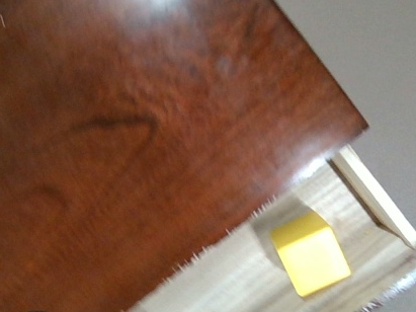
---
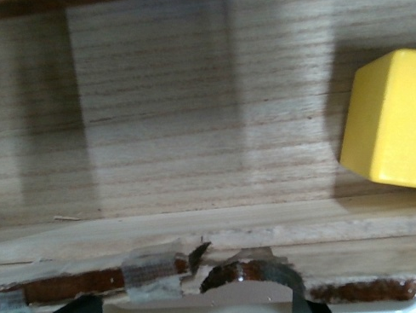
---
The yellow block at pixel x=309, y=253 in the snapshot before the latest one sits 13 inches from the camera.
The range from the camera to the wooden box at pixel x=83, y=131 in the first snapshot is 11 inches.
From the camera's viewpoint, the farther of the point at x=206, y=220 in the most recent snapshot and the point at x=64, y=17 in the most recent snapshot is the point at x=64, y=17 in the most recent snapshot.
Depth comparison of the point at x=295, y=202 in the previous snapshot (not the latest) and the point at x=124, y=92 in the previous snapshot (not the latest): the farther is the point at x=295, y=202 in the previous snapshot (not the latest).
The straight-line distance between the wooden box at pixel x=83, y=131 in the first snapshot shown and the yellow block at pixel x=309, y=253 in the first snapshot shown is 8 inches.
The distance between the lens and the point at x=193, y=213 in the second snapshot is 7 inches.
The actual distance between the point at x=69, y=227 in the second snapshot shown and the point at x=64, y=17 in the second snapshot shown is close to 4 inches.
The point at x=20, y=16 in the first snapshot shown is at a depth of 11 inches.
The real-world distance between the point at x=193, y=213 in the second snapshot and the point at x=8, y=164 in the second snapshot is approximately 4 inches.
